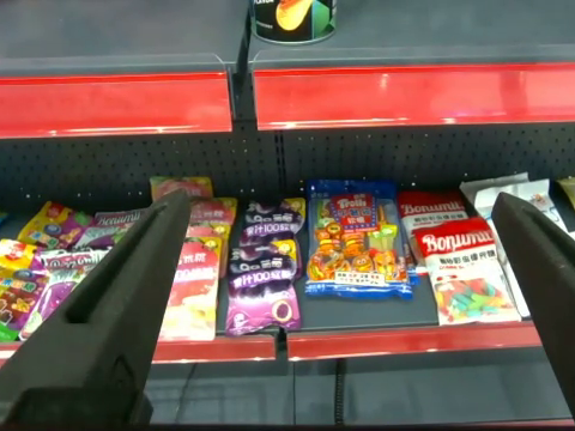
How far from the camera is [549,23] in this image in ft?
0.94

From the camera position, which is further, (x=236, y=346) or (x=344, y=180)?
(x=344, y=180)

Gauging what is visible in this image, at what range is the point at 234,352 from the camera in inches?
22.91

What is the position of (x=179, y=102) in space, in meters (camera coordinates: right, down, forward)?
(-0.073, -0.077, 0.274)

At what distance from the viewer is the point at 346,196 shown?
689 mm

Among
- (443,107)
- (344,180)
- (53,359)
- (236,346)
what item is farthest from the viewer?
(344,180)

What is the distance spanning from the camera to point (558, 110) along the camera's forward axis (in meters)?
0.27

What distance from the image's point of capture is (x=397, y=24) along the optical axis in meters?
0.30

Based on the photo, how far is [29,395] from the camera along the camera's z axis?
0.213ft

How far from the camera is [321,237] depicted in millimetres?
641

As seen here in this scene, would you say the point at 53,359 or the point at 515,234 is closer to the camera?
the point at 53,359

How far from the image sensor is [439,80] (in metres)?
0.26

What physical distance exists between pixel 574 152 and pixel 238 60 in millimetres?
715

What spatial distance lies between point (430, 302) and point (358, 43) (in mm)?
441

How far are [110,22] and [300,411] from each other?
801 millimetres

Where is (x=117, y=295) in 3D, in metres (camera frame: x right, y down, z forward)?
(-0.036, 0.017, 0.086)

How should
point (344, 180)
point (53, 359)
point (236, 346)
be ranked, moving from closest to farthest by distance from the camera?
point (53, 359), point (236, 346), point (344, 180)

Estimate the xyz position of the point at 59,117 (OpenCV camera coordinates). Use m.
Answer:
(-0.157, -0.067, 0.283)

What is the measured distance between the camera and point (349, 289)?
1.920 ft

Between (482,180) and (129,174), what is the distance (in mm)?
666

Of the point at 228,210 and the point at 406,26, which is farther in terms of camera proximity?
the point at 228,210

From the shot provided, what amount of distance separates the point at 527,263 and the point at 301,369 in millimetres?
866

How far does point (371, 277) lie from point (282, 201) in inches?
8.87
